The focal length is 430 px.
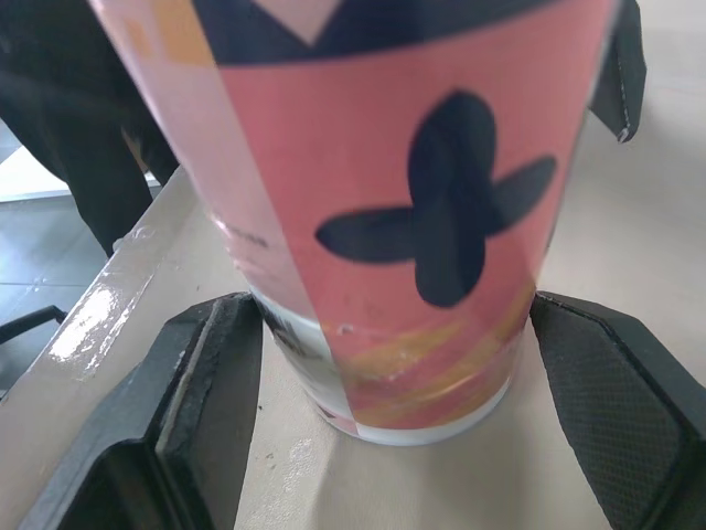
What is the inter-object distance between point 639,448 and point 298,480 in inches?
2.79

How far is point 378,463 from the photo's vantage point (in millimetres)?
100

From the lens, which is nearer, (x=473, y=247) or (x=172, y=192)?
(x=473, y=247)

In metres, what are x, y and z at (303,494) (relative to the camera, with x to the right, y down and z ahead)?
(-0.012, 0.052, 0.098)

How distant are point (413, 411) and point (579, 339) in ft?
0.113

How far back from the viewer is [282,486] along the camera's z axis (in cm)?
10.0

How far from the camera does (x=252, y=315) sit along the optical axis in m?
0.089

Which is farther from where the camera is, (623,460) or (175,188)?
(175,188)

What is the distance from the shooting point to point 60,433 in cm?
11.7

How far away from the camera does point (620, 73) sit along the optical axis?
4.64 inches

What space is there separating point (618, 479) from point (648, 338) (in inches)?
0.90

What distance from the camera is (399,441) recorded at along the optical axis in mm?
99

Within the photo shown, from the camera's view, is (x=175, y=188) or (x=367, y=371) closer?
(x=367, y=371)

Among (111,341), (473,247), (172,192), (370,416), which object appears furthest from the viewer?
(172,192)

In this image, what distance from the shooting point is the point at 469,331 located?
71 mm

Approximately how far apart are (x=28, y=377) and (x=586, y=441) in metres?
0.155

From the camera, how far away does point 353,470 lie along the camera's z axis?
0.100 meters

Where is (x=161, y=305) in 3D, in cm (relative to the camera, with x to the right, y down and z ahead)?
(-6.5, 1.3, 14.5)

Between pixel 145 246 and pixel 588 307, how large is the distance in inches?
6.08

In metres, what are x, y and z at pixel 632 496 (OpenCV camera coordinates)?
(0.042, 0.035, 0.065)

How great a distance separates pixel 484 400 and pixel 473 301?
38 mm

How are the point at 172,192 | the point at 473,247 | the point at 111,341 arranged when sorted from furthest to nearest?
1. the point at 172,192
2. the point at 111,341
3. the point at 473,247

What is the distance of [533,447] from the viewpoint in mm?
95
